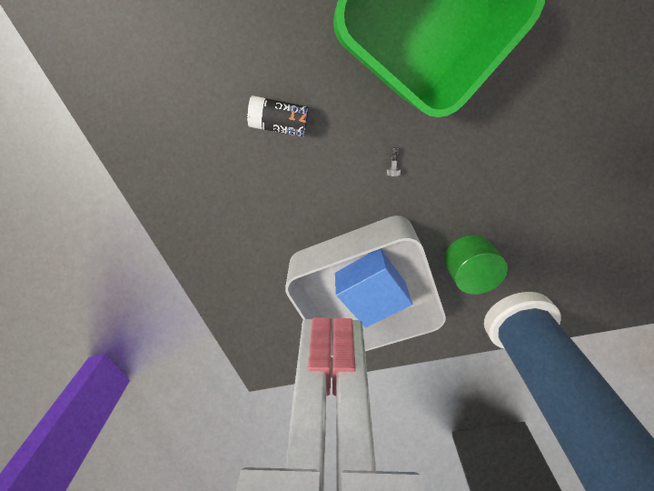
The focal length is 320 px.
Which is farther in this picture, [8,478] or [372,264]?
[8,478]

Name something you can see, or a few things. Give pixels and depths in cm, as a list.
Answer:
- battery (277,115): 27.3 cm
- bolt (393,165): 31.2 cm
- cylinder (475,265): 34.0 cm
- bin (433,44): 26.5 cm
- box (371,288): 34.8 cm
- tray (355,243): 33.8 cm

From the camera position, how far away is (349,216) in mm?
353

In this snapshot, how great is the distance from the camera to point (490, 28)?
0.24 metres

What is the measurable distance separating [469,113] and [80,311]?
1868 mm

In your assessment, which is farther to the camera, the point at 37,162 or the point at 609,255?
the point at 37,162

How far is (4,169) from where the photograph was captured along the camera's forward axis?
46.03 inches

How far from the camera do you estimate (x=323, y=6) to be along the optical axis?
0.833 ft

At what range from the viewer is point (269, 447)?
222.1cm

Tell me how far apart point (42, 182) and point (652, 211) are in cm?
166.9

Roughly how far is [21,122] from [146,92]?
1.22 metres

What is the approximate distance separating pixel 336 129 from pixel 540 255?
0.939ft

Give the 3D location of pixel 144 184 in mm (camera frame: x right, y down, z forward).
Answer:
(-189, -64, 331)

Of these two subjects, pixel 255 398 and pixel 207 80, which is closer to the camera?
pixel 207 80

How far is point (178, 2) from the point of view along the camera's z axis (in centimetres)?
25.2

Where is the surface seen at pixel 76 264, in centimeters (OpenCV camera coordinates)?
(-109.3, 8.1, 139.3)

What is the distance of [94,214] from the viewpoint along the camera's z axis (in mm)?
1266

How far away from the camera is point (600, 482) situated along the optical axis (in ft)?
0.84
